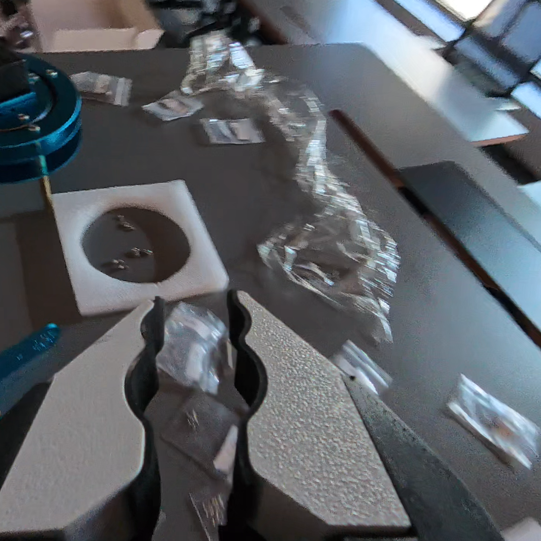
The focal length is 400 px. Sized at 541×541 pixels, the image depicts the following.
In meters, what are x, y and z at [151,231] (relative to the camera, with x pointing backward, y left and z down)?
(-0.343, 0.106, -0.033)

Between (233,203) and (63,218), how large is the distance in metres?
0.158

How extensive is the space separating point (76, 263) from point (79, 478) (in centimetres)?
25.3

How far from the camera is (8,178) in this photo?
0.267m

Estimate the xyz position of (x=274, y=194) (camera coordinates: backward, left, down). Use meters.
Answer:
(-0.424, 0.001, -0.073)

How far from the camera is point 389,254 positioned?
407mm

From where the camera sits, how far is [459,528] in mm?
64

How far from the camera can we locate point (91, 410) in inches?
3.03

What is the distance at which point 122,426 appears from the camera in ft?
0.242

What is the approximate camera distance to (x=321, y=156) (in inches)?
18.65

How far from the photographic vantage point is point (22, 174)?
0.272 metres

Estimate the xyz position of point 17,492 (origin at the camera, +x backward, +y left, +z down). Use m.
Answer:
(-0.057, 0.043, 0.038)

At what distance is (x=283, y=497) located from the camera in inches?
2.52

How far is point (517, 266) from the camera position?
18.38 inches
